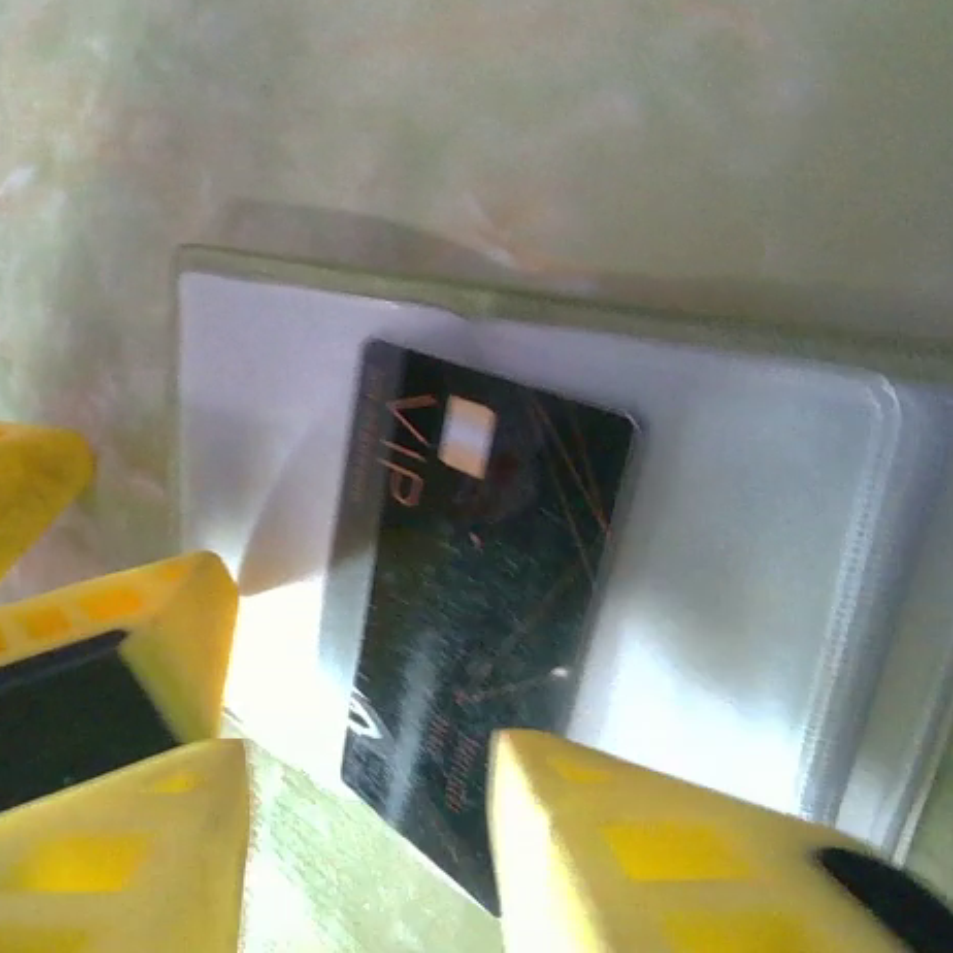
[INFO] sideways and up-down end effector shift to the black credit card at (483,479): right 2 centimetres, up 1 centimetre
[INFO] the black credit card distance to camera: 13 centimetres
